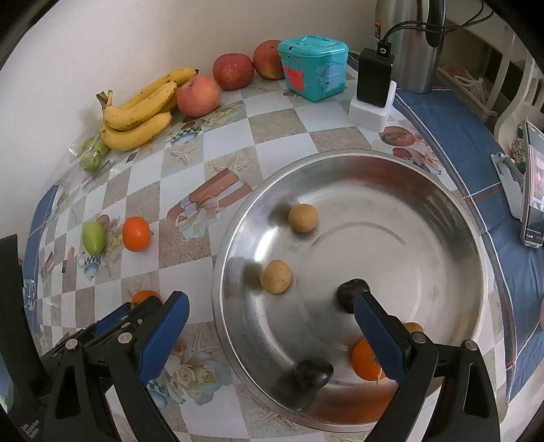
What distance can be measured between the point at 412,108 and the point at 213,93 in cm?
30.4

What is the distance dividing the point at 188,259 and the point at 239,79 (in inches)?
11.77

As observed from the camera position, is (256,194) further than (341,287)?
Yes

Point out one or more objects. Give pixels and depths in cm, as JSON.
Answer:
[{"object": "dark fruit", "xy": [350, 294], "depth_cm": 14.2}, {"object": "bowl", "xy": [236, 239], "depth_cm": 16.7}]

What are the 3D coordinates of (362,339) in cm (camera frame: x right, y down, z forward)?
(6.9, 8.8, 13.0)

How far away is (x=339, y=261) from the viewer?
6.83 inches

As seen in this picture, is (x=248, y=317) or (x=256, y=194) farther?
(x=256, y=194)

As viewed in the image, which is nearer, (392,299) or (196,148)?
(392,299)

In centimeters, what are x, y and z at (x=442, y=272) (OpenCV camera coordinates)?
(15.7, 4.4, 14.5)

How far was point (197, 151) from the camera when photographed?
0.859 ft

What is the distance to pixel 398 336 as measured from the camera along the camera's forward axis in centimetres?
6.6

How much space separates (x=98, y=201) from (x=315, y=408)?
1.346 feet

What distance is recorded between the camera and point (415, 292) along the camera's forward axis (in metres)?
0.147

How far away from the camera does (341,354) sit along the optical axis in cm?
13.9

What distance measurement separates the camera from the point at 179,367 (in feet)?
0.503

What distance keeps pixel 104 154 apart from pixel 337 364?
0.528 meters

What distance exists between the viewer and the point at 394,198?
0.181m

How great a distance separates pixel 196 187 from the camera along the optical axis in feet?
0.775
